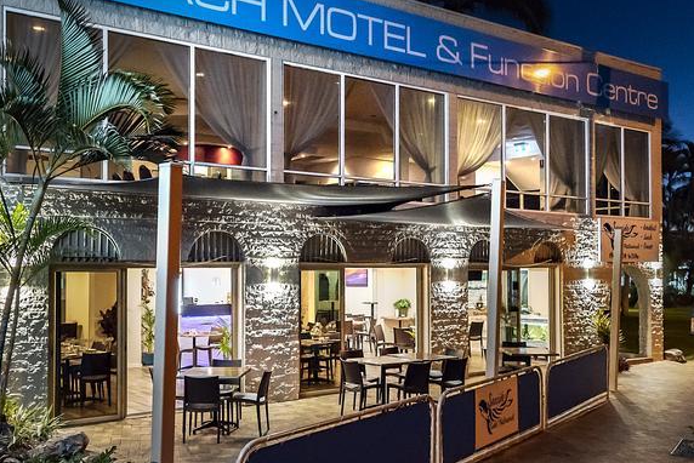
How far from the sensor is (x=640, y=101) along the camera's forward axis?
1893 centimetres

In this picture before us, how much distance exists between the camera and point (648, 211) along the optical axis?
756 inches

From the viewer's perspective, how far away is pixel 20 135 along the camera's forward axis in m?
7.82

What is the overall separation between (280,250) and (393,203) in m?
3.65

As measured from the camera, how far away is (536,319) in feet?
59.3

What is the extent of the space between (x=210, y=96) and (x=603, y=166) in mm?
10513

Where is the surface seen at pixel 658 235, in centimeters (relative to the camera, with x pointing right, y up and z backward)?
(754, -8, -1891)

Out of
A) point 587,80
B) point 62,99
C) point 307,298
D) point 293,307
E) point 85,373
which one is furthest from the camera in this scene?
point 587,80

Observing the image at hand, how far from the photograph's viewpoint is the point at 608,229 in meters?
14.3

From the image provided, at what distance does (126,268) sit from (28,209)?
172 cm

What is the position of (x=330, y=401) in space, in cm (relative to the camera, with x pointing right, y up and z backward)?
(-26, -265, -1224)

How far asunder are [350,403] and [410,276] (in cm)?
365

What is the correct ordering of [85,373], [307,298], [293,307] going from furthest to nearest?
[307,298] → [293,307] → [85,373]

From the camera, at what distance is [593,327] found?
17.9 m

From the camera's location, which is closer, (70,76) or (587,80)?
(70,76)

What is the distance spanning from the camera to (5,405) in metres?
8.06

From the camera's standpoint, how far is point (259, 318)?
38.6ft

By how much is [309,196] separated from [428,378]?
11.7 feet

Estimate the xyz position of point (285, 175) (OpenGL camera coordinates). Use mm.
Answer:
(-990, 922, -12401)

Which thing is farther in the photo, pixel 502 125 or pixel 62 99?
pixel 502 125

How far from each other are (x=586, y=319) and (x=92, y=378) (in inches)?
462

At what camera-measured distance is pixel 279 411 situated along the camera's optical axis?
11.4 meters

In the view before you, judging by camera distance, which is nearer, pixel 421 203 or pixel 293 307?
pixel 293 307
